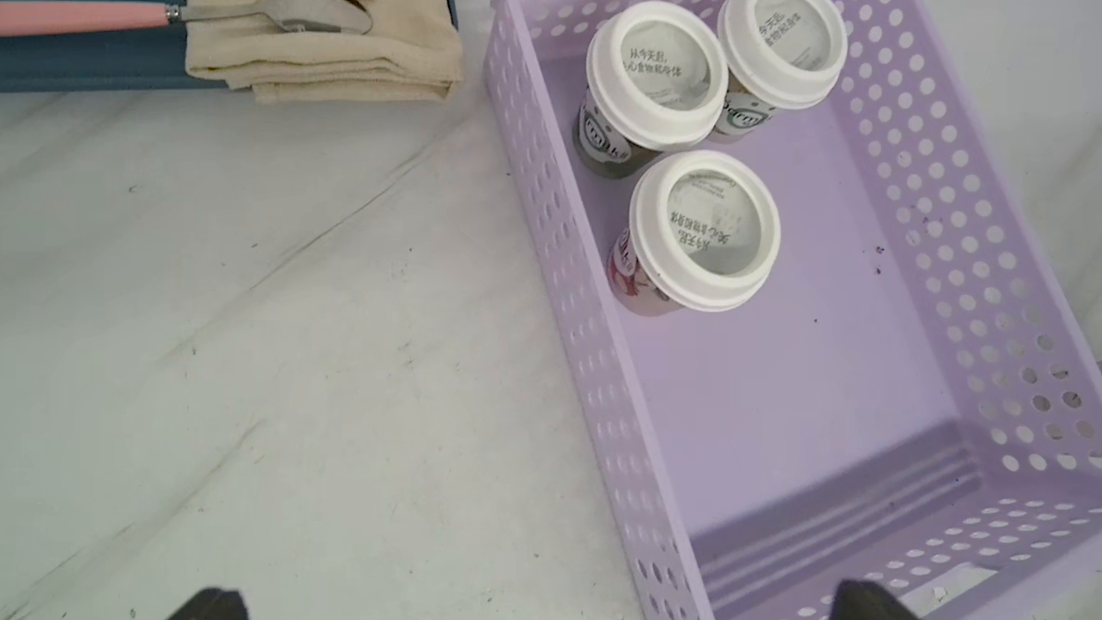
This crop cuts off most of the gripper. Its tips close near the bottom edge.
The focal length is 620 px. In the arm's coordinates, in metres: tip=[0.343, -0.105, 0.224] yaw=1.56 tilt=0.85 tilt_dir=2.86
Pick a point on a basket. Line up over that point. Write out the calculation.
Basket: at (949, 235)
Where the gripper would land: (385, 530)
Gap right in the image ≈ 0.308 m
Gap up in the image ≈ 0.146 m
Image right, in the arm's axes = (cos(yaw), sin(yaw)) = (cos(1.56), sin(1.56)) = (0.011, 1.000)
Image up, in the arm's axes = (-sin(yaw), cos(yaw)) = (-1.000, 0.011)
Move = gap right × image right + gap up × image up = 0.308 × (0.011, 1.000) + 0.146 × (-1.000, 0.011) = (-0.143, 0.310) m
Goal = tip + move = (0.343, -0.105) + (-0.143, 0.310) = (0.200, 0.205) m
Distance to move = √((-0.143)² + 0.310²) = 0.341 m
Lined up already (within 0.02 m)? 0.341 ≥ 0.02, so no
